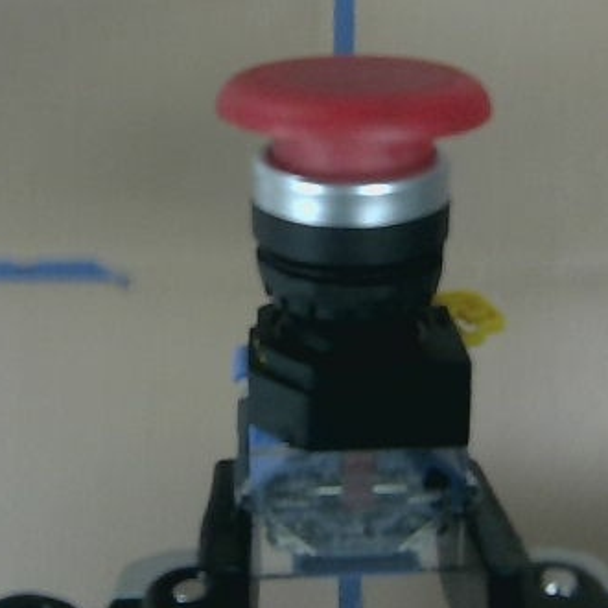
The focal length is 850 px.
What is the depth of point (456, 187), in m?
0.39
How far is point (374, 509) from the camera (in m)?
0.13
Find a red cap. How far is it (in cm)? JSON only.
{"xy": [362, 118], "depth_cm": 11.8}
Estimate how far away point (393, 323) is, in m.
0.13
